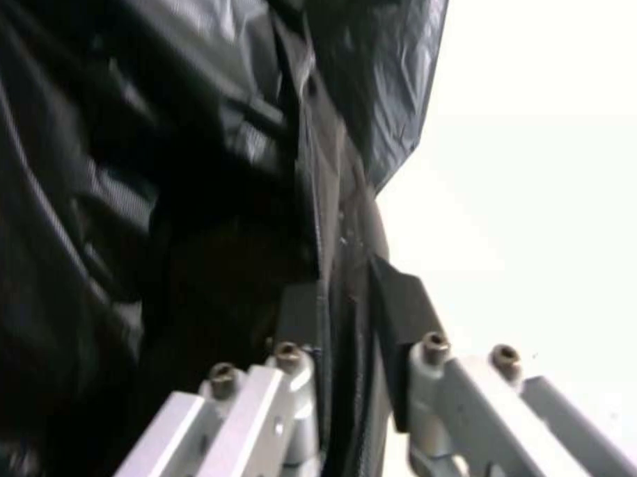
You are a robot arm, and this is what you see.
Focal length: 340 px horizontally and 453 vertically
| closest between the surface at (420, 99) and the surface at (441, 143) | The surface at (420, 99) |
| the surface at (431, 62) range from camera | 33.8cm |
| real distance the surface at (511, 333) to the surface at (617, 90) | 23.8cm |
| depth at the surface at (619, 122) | 37.8cm |
